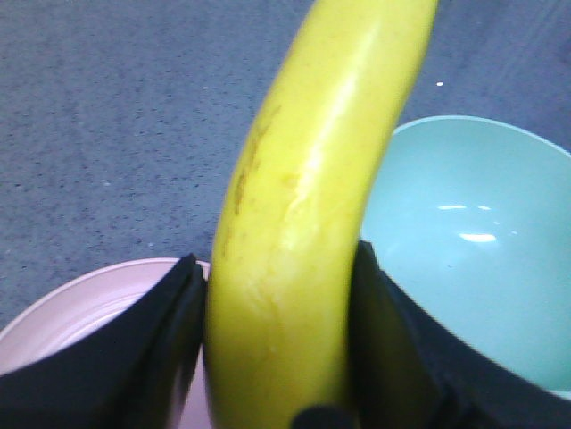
- farther of the spot at pixel 137,324 and the spot at pixel 455,57: spot at pixel 455,57
- farther of the spot at pixel 347,274 and the spot at pixel 401,414: spot at pixel 347,274
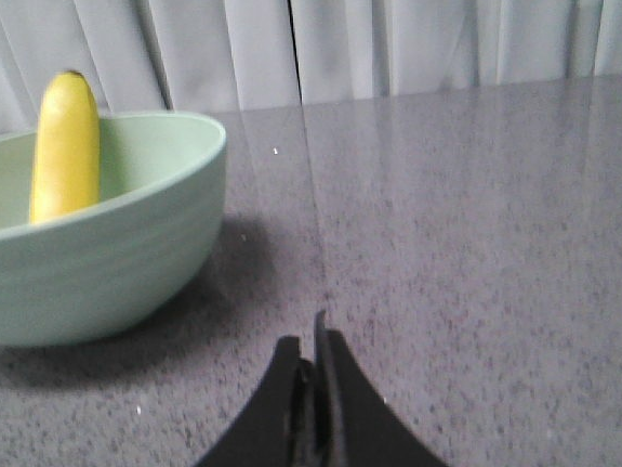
- farther of the spot at pixel 94,203 and the spot at pixel 163,11: spot at pixel 163,11
- farther of the spot at pixel 102,213 and the spot at pixel 473,93: spot at pixel 473,93
